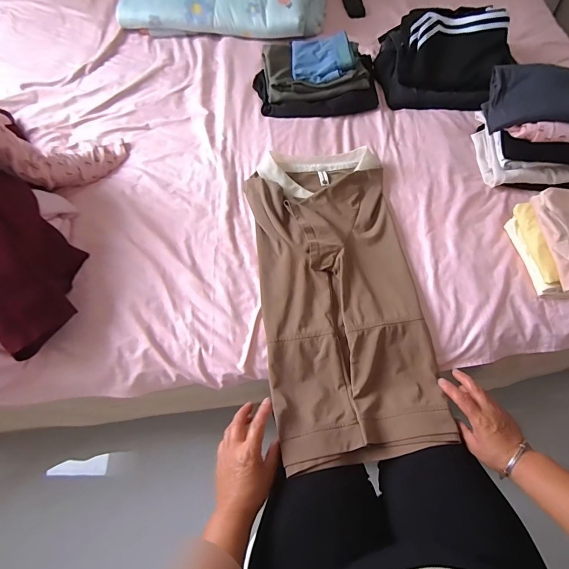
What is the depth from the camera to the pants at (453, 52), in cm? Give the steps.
Edge pixels: (374, 62), (515, 62)
Actual span parallel to the image plane ≈ 34.2 cm
Span in pixels = 515 - 374 = 141 px
Focal length ≈ 360 px
Distance from the camera = focal length * actual span / span in pixels = 360 * 34.2 / 141 = 87.3 cm
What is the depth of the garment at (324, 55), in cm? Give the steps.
Edge pixels: (291, 59), (358, 59)
Actual span parallel to the image plane ≈ 15.9 cm
Span in pixels = 358 - 291 = 67 px
Distance from the camera = focal length * actual span / span in pixels = 360 * 15.9 / 67 = 85.4 cm
